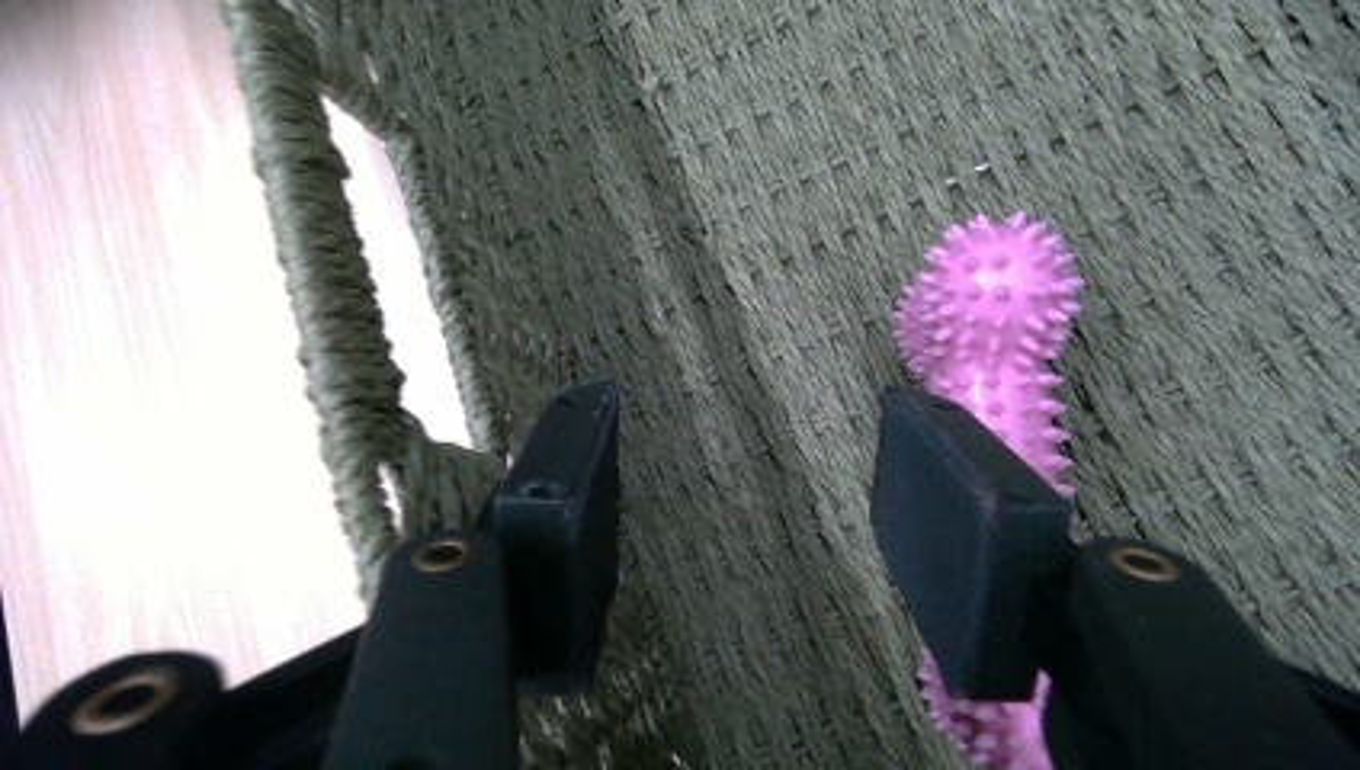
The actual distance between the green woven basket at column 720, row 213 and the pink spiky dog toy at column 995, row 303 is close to nine centimetres.
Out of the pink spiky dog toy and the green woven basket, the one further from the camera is the green woven basket.
